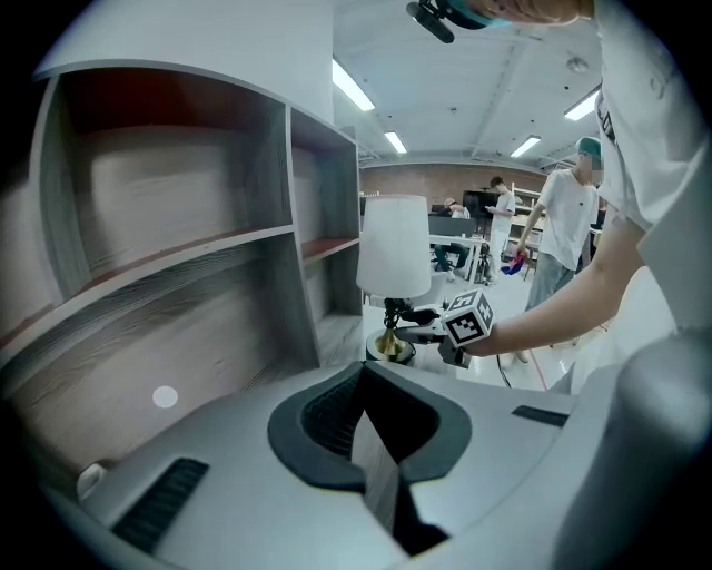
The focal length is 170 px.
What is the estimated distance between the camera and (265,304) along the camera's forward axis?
0.376 m

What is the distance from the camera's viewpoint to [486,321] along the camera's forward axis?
24.1 cm

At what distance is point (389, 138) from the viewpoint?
271.2 cm

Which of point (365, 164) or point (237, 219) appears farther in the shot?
point (365, 164)

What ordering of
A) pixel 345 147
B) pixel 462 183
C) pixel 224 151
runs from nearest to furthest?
1. pixel 224 151
2. pixel 345 147
3. pixel 462 183

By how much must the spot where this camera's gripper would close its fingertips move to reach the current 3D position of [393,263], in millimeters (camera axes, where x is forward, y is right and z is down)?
(173, 53, -87)

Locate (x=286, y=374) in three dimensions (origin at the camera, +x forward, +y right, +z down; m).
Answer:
(0.373, -0.179, 0.230)

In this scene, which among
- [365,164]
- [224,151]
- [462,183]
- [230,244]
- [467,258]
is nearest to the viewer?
[230,244]

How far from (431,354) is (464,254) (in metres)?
2.764

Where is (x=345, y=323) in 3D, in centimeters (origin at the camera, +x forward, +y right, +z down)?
(57.4, -4.3, 14.1)

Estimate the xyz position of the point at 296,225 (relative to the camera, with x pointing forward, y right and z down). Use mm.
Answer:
(266, -103, -98)

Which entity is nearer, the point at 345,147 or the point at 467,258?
the point at 345,147

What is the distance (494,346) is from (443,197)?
4.803 metres

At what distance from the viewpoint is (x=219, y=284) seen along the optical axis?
269 millimetres

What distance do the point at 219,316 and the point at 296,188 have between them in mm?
363

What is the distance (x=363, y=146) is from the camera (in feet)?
11.278

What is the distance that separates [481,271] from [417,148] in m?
3.451

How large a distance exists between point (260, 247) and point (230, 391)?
1.117 ft

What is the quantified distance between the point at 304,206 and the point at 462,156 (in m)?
5.105

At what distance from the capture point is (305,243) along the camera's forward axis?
463 mm

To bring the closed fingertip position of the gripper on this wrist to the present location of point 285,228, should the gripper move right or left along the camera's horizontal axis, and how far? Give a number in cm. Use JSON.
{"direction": "left", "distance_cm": 12.4}

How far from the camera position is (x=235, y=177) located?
254 millimetres

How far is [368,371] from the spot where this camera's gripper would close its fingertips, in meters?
0.015

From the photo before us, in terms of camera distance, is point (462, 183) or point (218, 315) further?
point (462, 183)

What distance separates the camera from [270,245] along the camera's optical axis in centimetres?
30.4

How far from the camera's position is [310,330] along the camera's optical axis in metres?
0.349

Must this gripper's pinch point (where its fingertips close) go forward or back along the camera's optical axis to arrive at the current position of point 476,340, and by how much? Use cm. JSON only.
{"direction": "forward", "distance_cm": 13.6}
